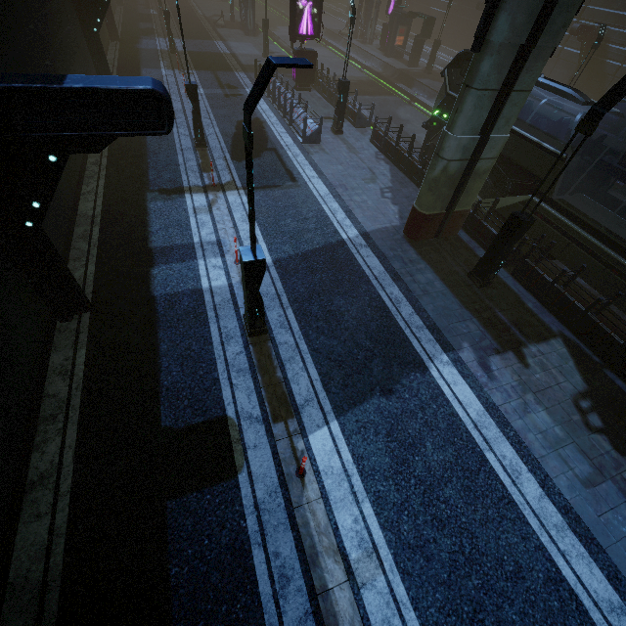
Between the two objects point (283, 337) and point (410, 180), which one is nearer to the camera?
point (283, 337)

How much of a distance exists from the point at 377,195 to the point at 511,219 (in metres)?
6.11

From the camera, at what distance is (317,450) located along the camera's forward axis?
6445 millimetres

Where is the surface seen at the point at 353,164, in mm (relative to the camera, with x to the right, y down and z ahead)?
(1985, -7246, 15305)

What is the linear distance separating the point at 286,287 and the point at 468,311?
557 centimetres

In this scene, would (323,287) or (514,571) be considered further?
(323,287)

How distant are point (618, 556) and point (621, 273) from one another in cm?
738

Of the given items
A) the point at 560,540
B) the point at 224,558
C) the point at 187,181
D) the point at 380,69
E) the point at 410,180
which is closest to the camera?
the point at 224,558

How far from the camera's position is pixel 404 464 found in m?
6.43

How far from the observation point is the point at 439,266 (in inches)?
426

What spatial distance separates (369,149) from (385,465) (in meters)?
15.8

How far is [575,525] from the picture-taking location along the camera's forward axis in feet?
19.8

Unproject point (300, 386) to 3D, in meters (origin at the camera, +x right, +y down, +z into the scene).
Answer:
(-0.29, 1.73, 7.31)

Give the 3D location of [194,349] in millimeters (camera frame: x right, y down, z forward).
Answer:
(-2905, 897, 7652)

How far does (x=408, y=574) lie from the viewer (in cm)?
528

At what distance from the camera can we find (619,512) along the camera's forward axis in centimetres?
627

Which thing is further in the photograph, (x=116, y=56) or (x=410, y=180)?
(x=116, y=56)

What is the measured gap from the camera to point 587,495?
6.41 m

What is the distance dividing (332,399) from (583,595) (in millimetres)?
5377

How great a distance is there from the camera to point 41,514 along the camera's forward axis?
527 centimetres

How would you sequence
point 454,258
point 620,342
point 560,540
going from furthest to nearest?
point 454,258 > point 620,342 > point 560,540

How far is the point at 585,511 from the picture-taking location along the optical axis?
6.22 meters

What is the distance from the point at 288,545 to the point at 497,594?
359 centimetres
